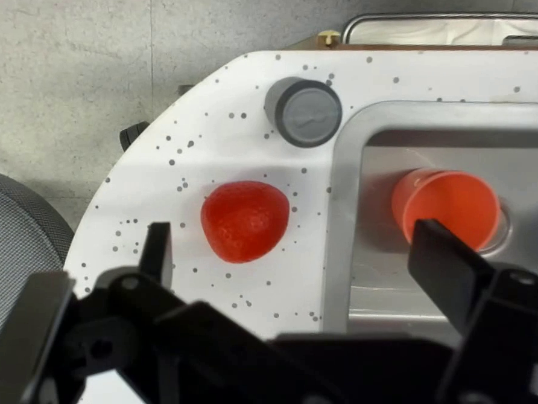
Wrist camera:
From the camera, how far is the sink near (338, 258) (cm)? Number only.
24.5
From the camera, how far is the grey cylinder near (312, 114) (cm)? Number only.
17.8
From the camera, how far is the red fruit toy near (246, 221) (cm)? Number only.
21.0
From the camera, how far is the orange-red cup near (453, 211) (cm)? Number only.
29.0
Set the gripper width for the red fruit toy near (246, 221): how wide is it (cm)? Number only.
4.4
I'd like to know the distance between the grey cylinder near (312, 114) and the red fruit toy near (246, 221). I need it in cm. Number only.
6.1
